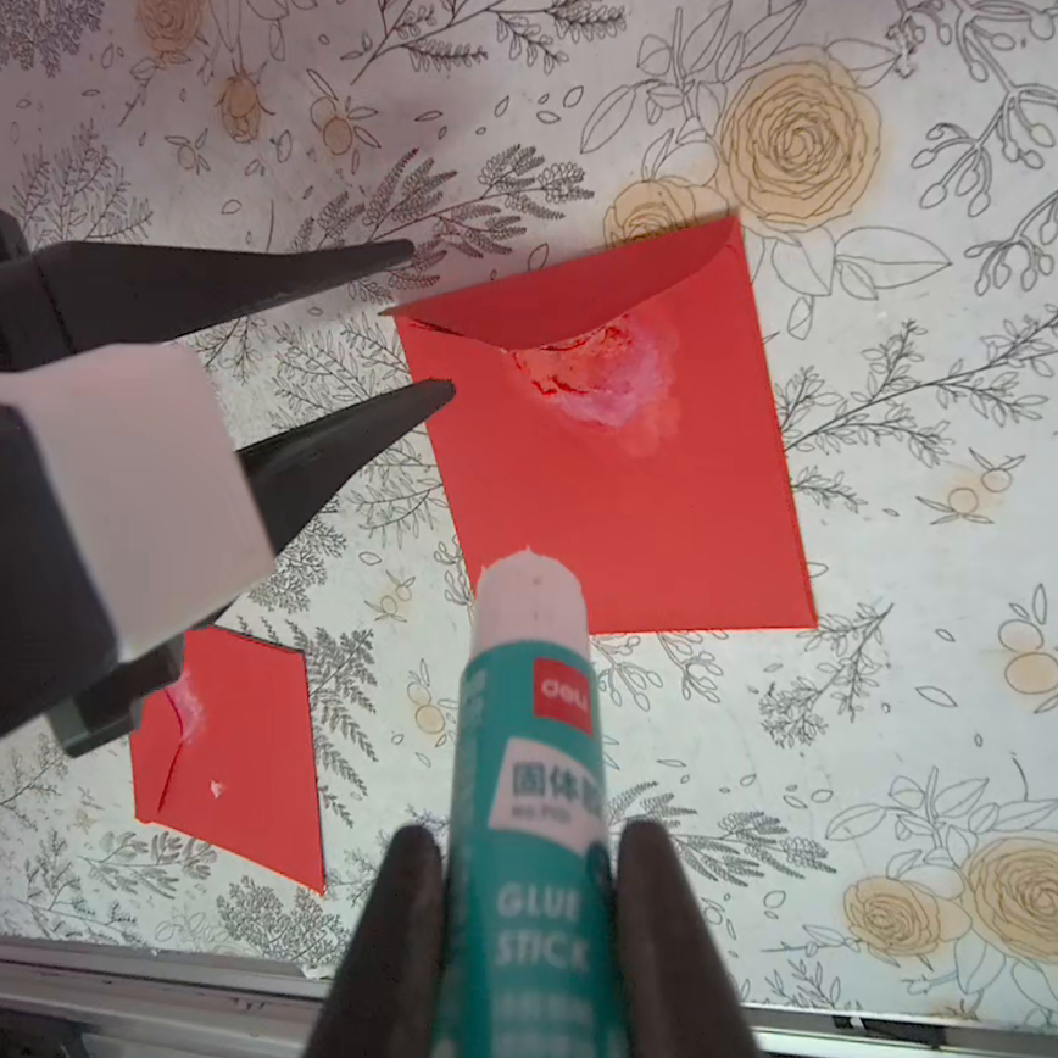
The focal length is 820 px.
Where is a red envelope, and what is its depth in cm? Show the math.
Pixel: (617, 483)
Edge pixels: (563, 264), (658, 632)
Size in pixels = √((658 − 563)² + (632 − 264)²) = 380 px
Real size ≈ 10.7 cm
Distance = focal length × real size ÷ size in pixels = 820 × 10.7 ÷ 380 = 23.1 cm
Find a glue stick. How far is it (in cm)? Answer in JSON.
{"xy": [527, 707], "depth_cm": 8.8}
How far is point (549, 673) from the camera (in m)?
0.092
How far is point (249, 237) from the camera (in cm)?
27.8
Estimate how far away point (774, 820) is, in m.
0.249
